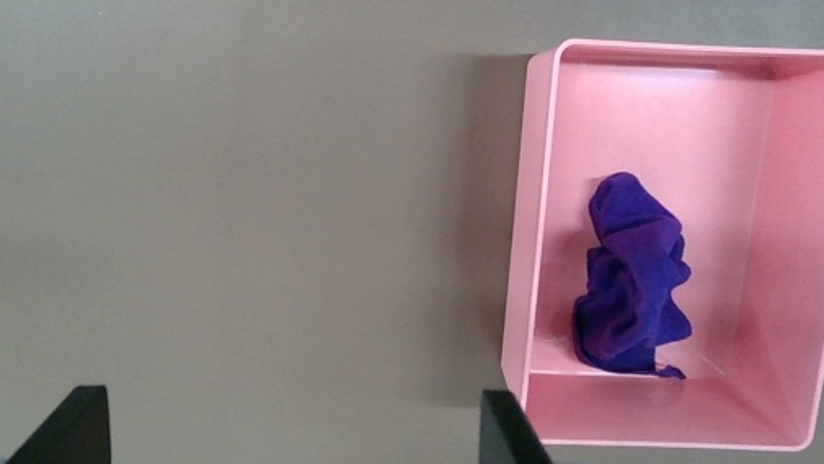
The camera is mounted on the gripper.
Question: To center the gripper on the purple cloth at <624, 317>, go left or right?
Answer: right

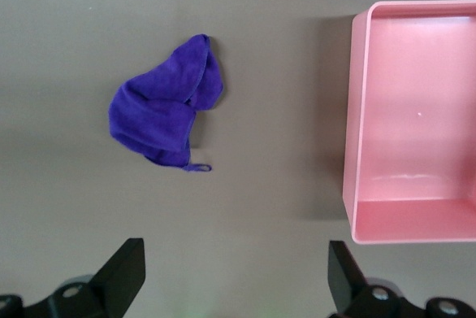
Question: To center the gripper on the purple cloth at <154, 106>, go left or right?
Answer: left

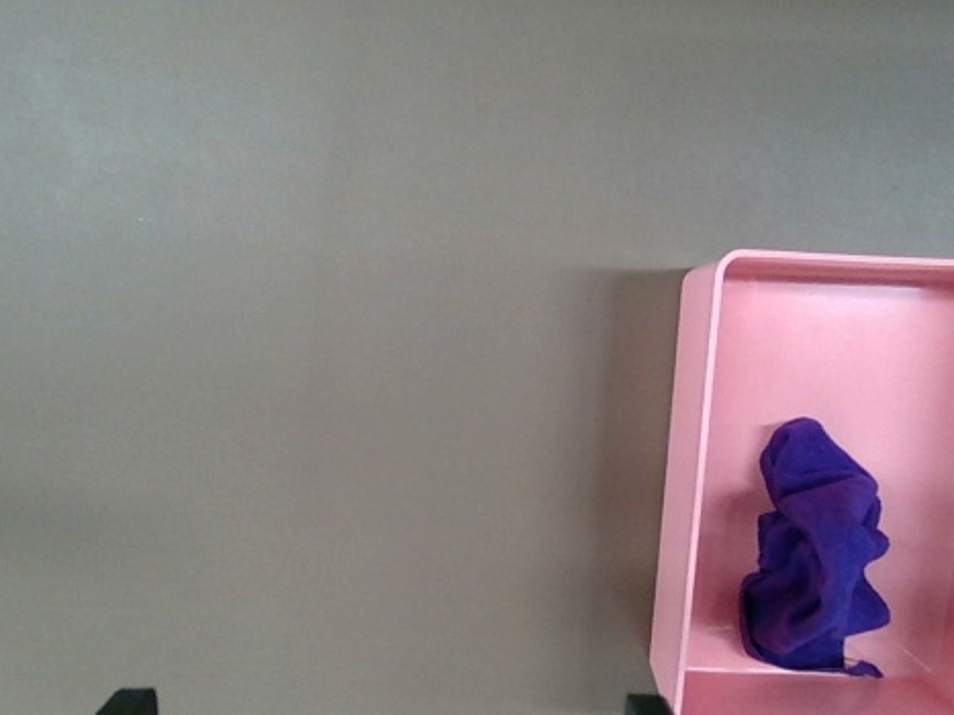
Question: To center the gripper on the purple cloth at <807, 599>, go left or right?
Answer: right

